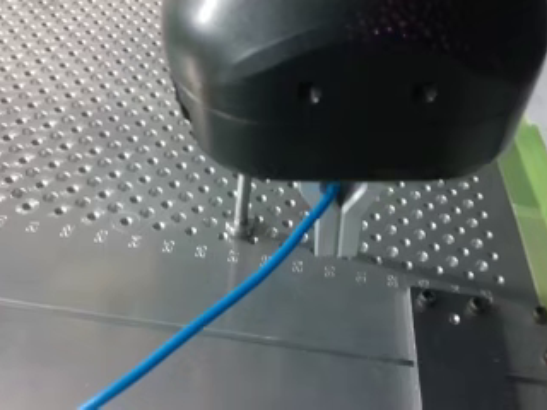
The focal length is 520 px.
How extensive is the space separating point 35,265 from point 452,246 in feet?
0.85

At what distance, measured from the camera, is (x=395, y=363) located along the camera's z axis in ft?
0.91

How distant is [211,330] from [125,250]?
0.246ft

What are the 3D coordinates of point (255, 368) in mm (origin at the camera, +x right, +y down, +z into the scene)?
(-9, 84, 266)

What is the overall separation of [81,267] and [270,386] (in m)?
0.13

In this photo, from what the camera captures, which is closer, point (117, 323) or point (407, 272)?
point (117, 323)

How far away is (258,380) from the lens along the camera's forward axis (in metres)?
0.26

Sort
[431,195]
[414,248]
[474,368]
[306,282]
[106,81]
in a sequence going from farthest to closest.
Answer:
[106,81], [431,195], [414,248], [306,282], [474,368]

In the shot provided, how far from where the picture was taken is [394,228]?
1.153 feet

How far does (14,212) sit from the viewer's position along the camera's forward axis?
324mm

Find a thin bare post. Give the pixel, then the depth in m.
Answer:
[241,205], 0.317 m

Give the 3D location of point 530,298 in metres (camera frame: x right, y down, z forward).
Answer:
(0.163, 0.059, 0.321)

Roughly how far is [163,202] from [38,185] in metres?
0.08

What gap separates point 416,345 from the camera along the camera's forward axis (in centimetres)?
28.2

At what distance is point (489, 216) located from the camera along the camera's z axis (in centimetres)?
37.1

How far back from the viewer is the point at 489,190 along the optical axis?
39.2 cm

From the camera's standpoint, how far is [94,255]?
30.8 centimetres

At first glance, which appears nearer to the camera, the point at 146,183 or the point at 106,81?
the point at 146,183
